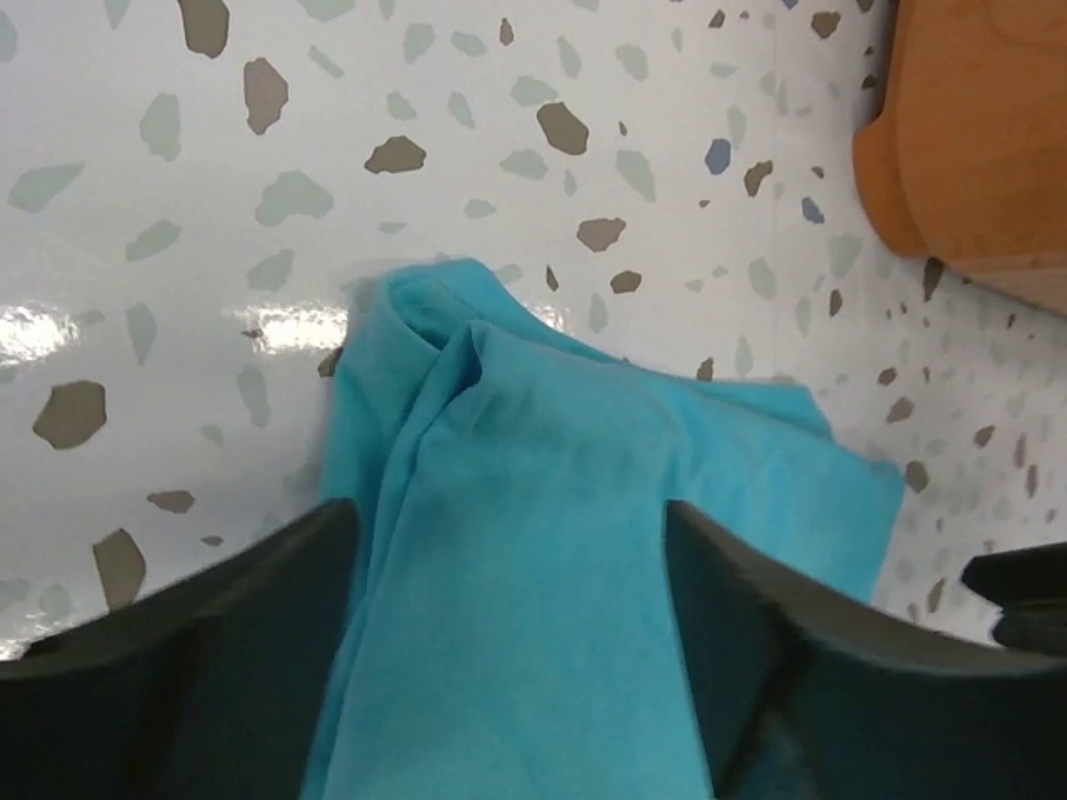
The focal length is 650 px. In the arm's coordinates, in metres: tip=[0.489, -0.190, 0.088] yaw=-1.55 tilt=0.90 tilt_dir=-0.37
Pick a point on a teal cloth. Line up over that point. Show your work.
Teal cloth: at (509, 459)
Going straight down, the gripper lands at: (445, 484)
Gap right in the picture: about 0.020 m
Gap up in the picture: about 0.007 m
Picture right, in the arm's axes = (cos(yaw), sin(yaw)) = (cos(-1.55), sin(-1.55)) = (0.021, -1.000)
Picture up, in the arm's axes = (-sin(yaw), cos(yaw)) = (1.000, 0.021)
Move = gap right * picture right + gap up * picture up = 0.020 * (0.021, -1.000) + 0.007 * (1.000, 0.021) = (0.007, -0.020) m
New position = tip + move = (0.489, -0.190) + (0.007, -0.020) = (0.496, -0.210) m
Length of the move = sqrt(0.007^2 + (-0.020)^2) = 0.021 m
Lined up already (within 0.02 m)? 0.021 >= 0.02, so no
